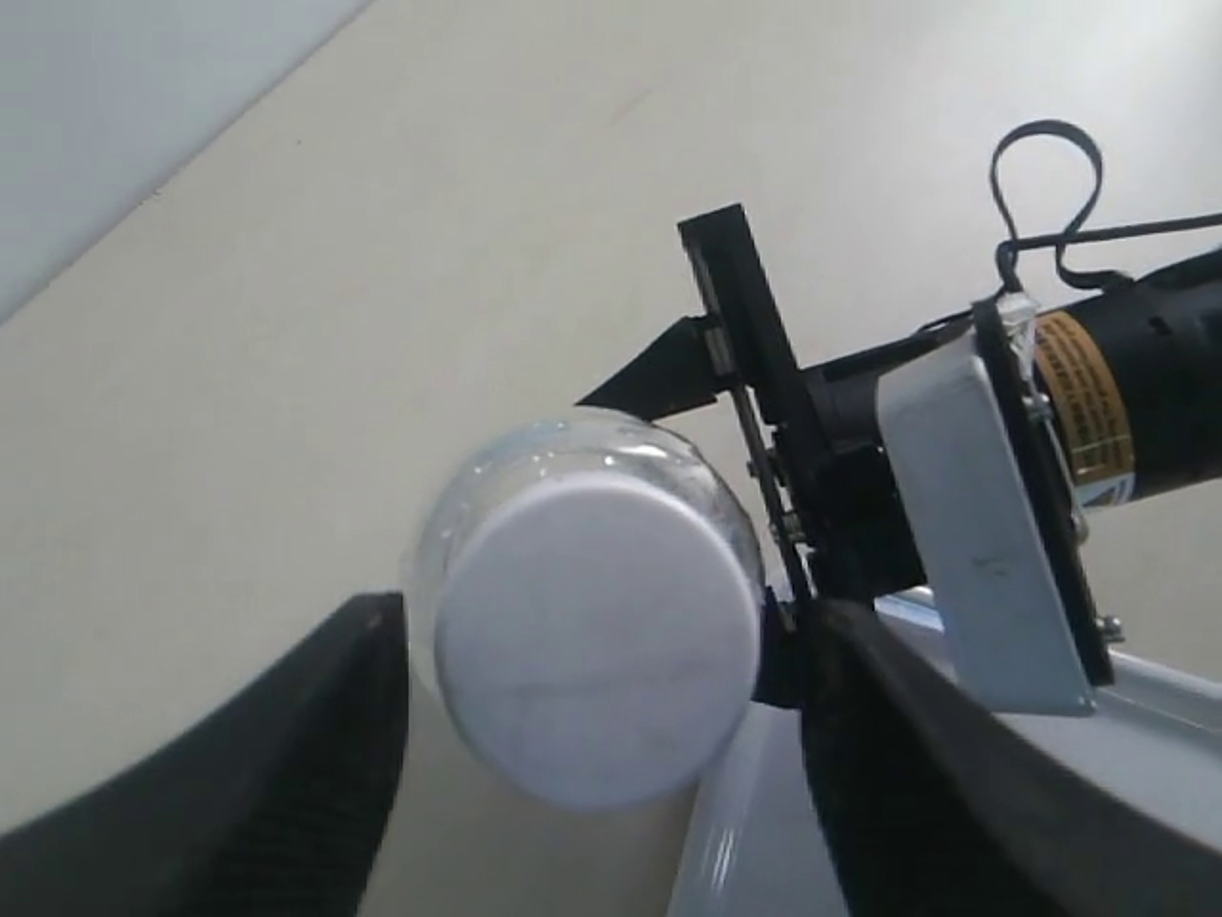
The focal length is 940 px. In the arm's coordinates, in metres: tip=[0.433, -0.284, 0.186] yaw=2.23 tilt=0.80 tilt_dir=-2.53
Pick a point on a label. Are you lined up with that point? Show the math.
Label: at (1079, 381)
Where the gripper would land, going straight down: (619, 667)
Gap right in the image ≈ 0.120 m
Gap up in the image ≈ 0.085 m
Image right, in the arm's axes = (cos(yaw), sin(yaw)) = (cos(2.23), sin(2.23)) = (-0.612, 0.790)
Image up, in the arm's axes = (-sin(yaw), cos(yaw)) = (-0.790, -0.612)
Move = gap right · image right + gap up · image up = 0.120 · (-0.612, 0.790) + 0.085 · (-0.790, -0.612) = (-0.141, 0.043) m
Goal = tip + move = (0.433, -0.284) + (-0.141, 0.043) = (0.292, -0.241) m
Length of the move = √((-0.141)² + 0.043²) = 0.147 m
Lined up (within 0.02 m)? 0.147 ≥ 0.02, so no
